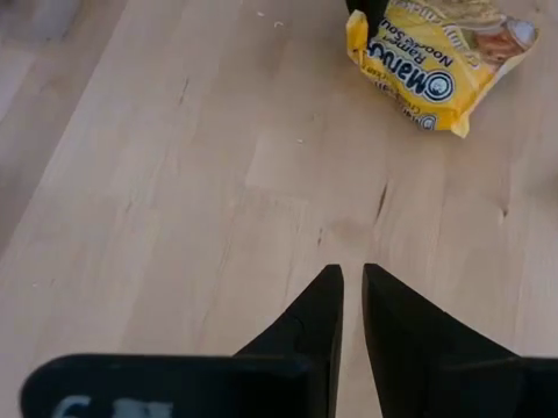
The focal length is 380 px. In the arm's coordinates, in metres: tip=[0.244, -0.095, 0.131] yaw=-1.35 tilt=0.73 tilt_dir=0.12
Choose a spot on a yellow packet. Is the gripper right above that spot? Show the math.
Yellow packet: at (440, 58)
Where the gripper would land: (311, 323)
Gap right in the image ≈ 0.089 m
Gap up in the image ≈ 0.181 m
Image right, in the arm's axes = (cos(yaw), sin(yaw)) = (cos(-1.35), sin(-1.35)) = (0.219, -0.976)
Image up, in the arm's axes = (-sin(yaw), cos(yaw)) = (0.976, 0.219)
Move = gap right · image right + gap up · image up = 0.089 · (0.219, -0.976) + 0.181 · (0.976, 0.219) = (0.196, -0.047) m
Target = tip + move = (0.244, -0.095) + (0.196, -0.047) = (0.440, -0.142) m
Distance to move = √(0.196² + (-0.047)²) = 0.202 m
Lined up (within 0.02 m)? 0.202 ≥ 0.02, so no
